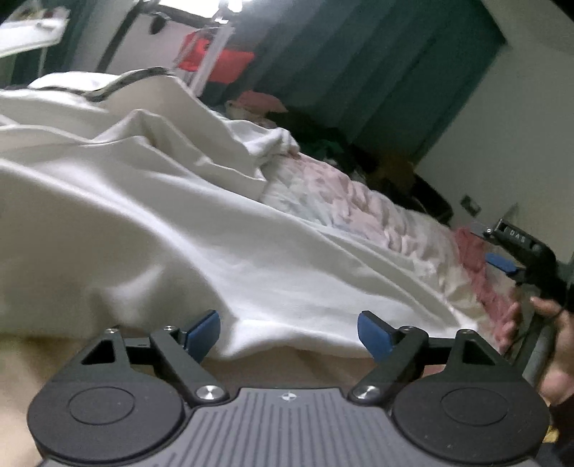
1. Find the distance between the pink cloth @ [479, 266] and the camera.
36.1 in
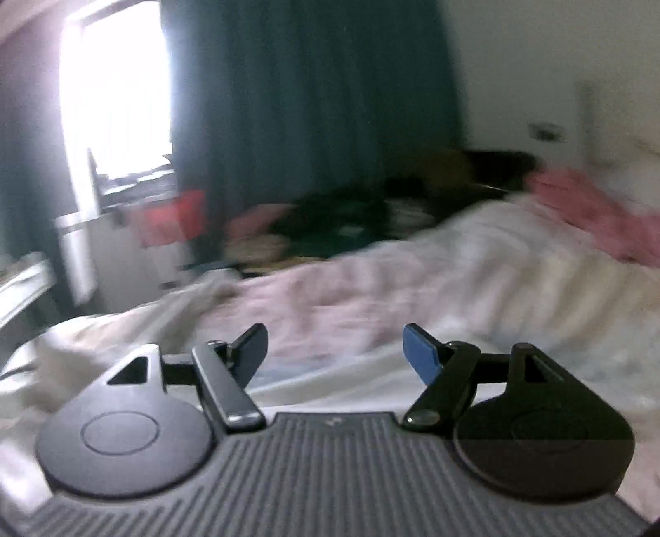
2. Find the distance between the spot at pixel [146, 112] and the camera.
53.1 in
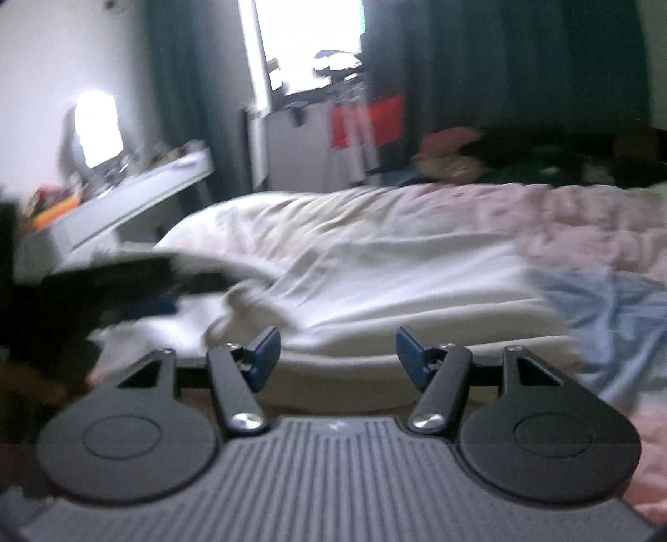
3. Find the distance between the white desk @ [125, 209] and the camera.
45.1 in
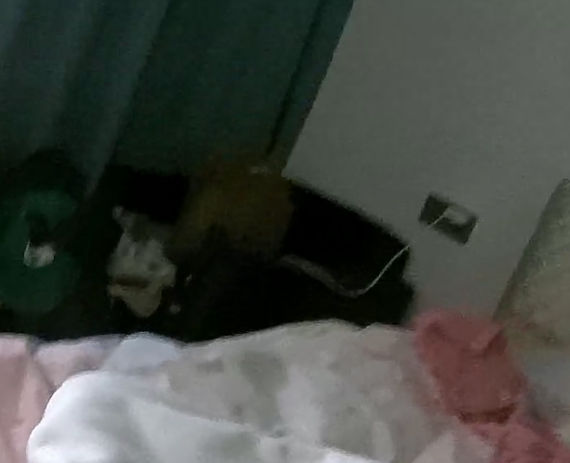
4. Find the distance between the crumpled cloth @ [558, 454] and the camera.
36.9 in
